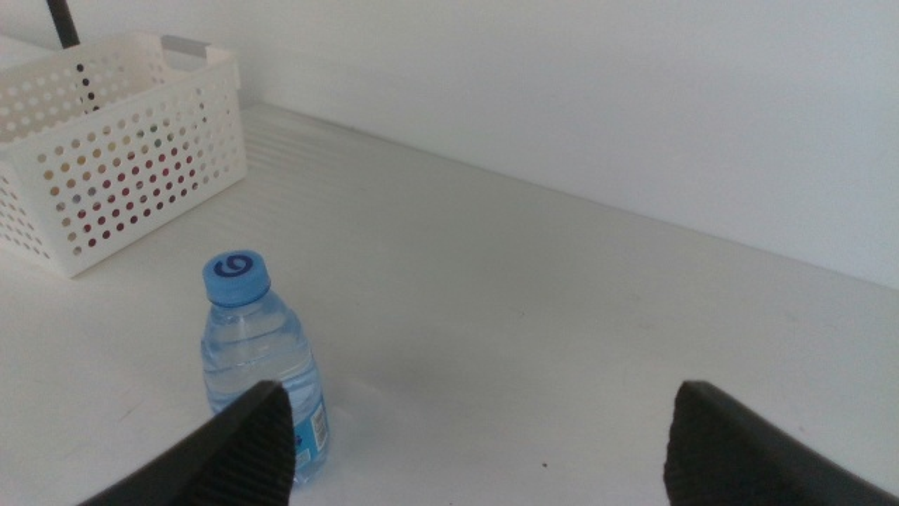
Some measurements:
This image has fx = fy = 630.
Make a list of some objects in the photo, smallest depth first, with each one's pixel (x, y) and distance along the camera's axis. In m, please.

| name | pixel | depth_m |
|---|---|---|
| blue plastic water bottle | [250, 336] | 0.338 |
| white plastic basket | [104, 144] | 0.565 |

